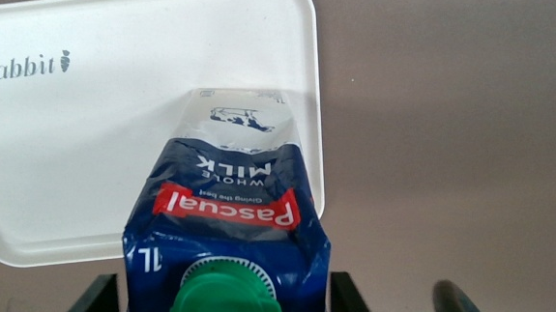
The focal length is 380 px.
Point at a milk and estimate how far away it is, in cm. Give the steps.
Position in the image: (227, 231)
Endpoints: (124, 232), (324, 232)
Apparent span = 324 - 124 = 200 px
True span ≈ 6.8 cm
Depth = focal length · true span / apparent span = 380 · 6.8 / 200 = 12.9 cm
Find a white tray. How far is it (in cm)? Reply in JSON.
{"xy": [82, 132], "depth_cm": 30.7}
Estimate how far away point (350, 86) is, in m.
0.304
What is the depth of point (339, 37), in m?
0.291
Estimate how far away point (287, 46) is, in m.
0.287
